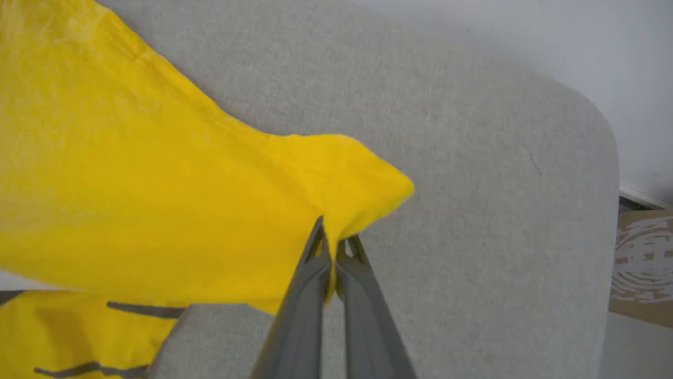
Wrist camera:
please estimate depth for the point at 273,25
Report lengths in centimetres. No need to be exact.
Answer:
~23 centimetres.
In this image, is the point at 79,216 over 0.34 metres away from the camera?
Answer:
No.
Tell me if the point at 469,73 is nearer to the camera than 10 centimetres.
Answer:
No.
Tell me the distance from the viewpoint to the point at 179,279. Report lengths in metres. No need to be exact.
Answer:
~0.17 metres.
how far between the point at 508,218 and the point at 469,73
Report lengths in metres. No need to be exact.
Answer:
~0.15 metres.
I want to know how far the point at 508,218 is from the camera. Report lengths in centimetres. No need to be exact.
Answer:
~24 centimetres.
